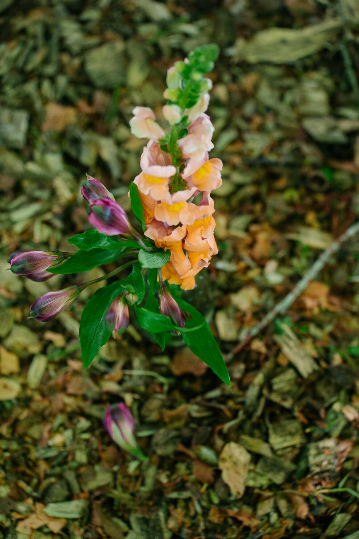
The span of the orange-brown leaf fragment at (235, 467) from edge to edge is 0.9 inches.
Based on the photo, the length of the purple flower bud at (35, 263) is estimated at 1.5 inches.
Physically, the pale pink blossom at (154, 172) is about 1.3 inches in length.
